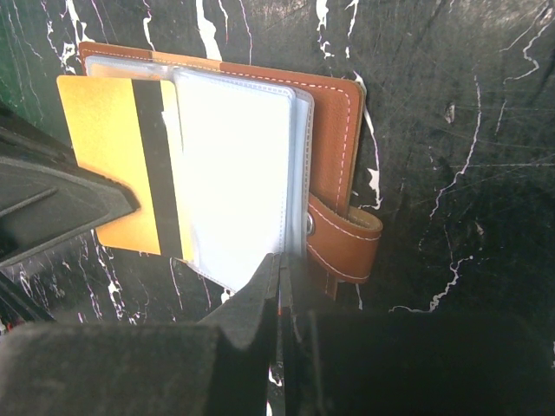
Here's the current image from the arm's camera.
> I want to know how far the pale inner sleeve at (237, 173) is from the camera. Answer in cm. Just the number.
14.2
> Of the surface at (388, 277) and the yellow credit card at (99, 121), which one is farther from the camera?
yellow credit card at (99, 121)
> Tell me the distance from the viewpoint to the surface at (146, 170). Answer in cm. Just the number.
16.8
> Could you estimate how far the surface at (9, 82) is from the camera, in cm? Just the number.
27.6
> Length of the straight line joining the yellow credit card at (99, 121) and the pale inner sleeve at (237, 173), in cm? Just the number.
7.0
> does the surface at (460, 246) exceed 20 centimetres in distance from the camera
No
